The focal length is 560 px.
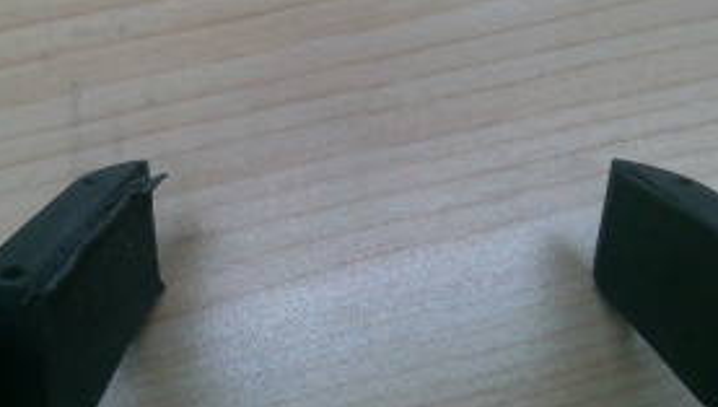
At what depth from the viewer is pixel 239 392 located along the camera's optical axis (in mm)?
101

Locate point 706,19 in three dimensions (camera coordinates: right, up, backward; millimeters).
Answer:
(84, 45, -139)

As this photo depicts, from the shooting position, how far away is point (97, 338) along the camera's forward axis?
71 millimetres

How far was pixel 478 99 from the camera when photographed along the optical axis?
0.127 m

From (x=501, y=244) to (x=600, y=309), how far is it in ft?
0.070

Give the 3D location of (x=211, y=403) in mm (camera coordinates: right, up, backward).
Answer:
(-26, -35, -100)

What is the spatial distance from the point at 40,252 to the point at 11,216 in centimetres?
5.9

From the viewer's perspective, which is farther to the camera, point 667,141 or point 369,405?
point 667,141

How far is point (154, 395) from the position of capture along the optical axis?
3.94 inches

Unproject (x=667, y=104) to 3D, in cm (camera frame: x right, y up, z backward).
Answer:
(6.9, 2.2, -12.9)

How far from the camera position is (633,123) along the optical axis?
12.7 cm

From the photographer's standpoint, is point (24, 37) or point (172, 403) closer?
point (172, 403)

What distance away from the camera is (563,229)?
0.117 metres

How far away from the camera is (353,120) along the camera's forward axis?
12.4cm

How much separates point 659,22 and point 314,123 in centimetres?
8.8

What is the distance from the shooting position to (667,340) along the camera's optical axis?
3.29 inches

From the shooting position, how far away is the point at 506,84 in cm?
12.9

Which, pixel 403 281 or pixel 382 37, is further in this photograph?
pixel 382 37

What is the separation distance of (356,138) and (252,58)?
0.032 m

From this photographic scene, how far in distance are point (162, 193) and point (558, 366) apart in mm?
83
